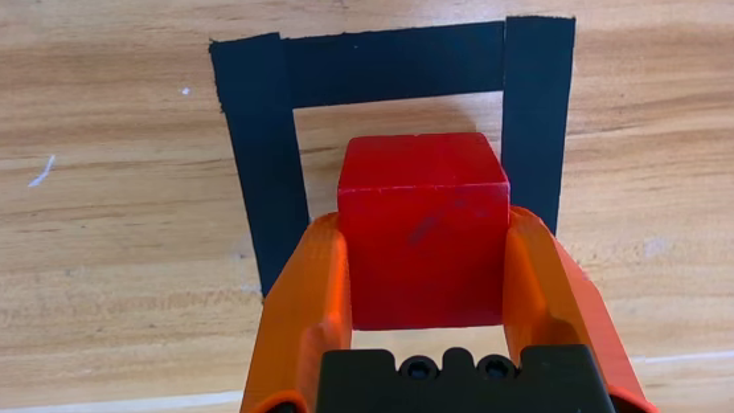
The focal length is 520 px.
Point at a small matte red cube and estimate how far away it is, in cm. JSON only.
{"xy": [421, 225], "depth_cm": 12.4}
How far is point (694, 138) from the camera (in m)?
0.163
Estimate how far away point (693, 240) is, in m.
0.180
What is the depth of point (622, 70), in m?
0.153
